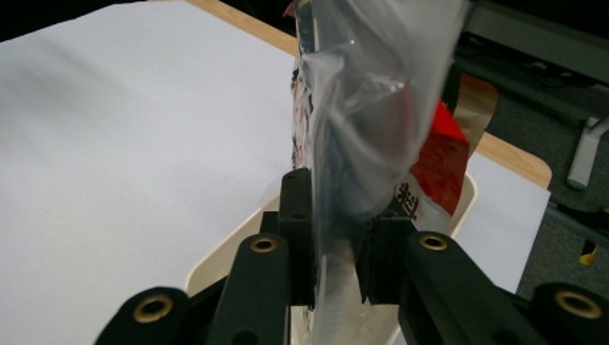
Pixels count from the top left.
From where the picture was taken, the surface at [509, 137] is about 146.5 centimetres away.
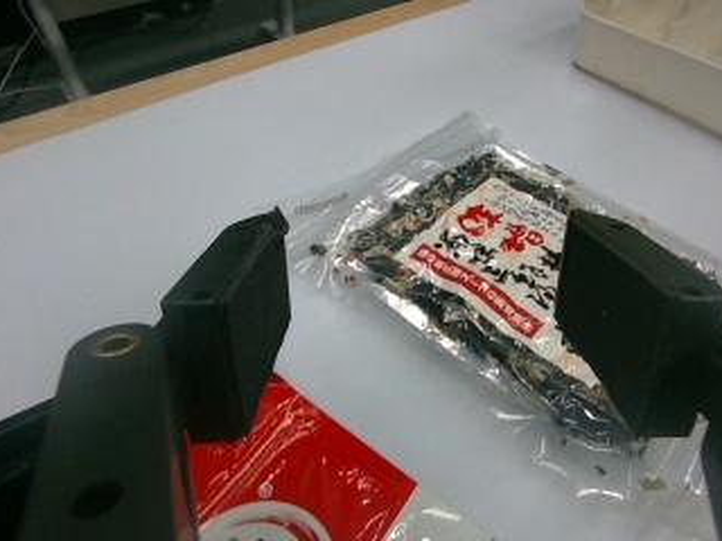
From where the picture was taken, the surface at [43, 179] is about 33.2 centimetres away.
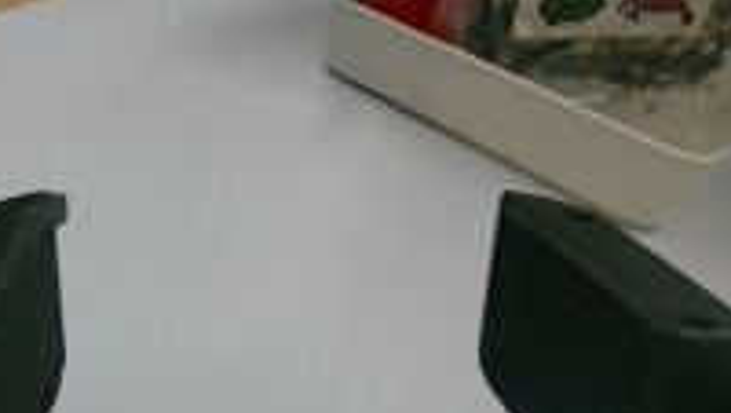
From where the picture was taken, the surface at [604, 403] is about 8.8 centimetres away.
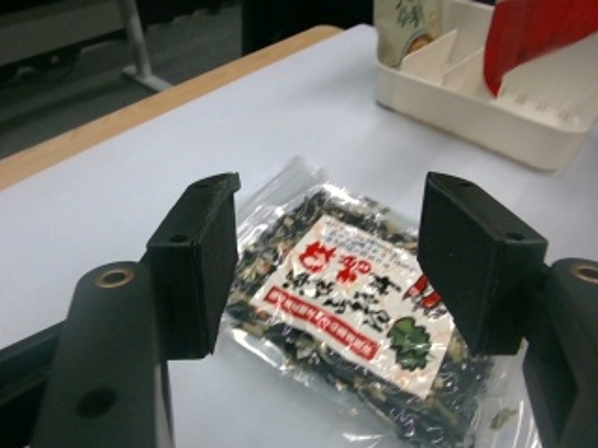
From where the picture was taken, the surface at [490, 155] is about 41.2 centimetres away.
